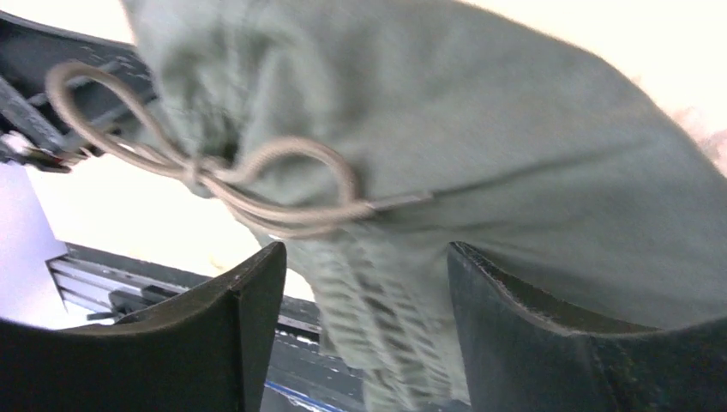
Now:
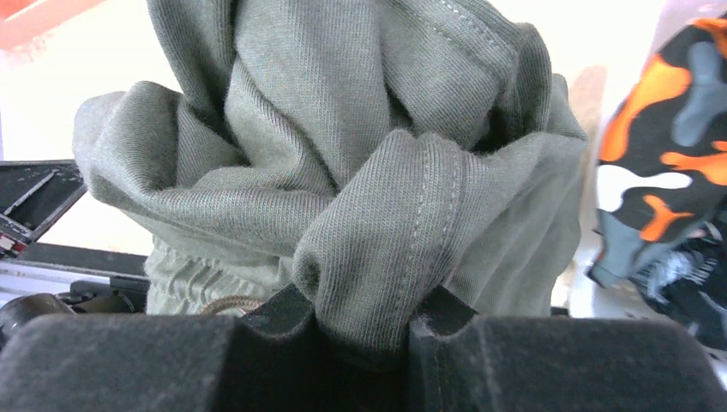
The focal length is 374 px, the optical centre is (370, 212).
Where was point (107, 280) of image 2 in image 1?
[139, 291]
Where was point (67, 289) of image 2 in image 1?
[108, 300]
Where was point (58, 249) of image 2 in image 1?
[92, 252]
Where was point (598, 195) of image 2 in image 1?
out of view
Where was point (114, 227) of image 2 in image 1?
[126, 229]
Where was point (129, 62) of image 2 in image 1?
out of view
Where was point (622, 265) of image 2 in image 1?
out of view
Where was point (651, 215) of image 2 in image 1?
out of view
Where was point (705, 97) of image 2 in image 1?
out of view
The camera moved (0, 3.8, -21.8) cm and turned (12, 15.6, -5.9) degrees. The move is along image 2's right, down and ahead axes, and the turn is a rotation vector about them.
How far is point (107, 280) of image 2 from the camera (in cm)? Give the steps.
Same point in image 1: (139, 291)
Lens distortion: small
Corrected for the turn = (139, 291) rotated by (-12, -15.6, 5.9) degrees = (-78, 373)
Disparity in x = -78 - 107 = -185 px
Pixels from centre = -78 - 370 = -448 px
Depth = (focal length × move right - pixels from centre × move ahead) / disparity = (374 × 0 - (-448) × (-21.8)) / (-185) = (0 - 9766.4) / (-185) = -9766.4 / (-185) = 52.8 cm
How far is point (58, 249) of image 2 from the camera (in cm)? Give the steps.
Same point in image 1: (92, 252)
Lens distortion: small
Corrected for the turn = (92, 252) rotated by (-12, -15.6, 5.9) degrees = (-142, 314)
Disparity in x = -142 - 58 = -200 px
Pixels from centre = -142 - 370 = -512 px
Depth = (focal length × move right - pixels from centre × move ahead) / disparity = (374 × 0 - (-512) × (-21.8)) / (-200) = (0 - 11161.6) / (-200) = -11161.6 / (-200) = 55.8 cm
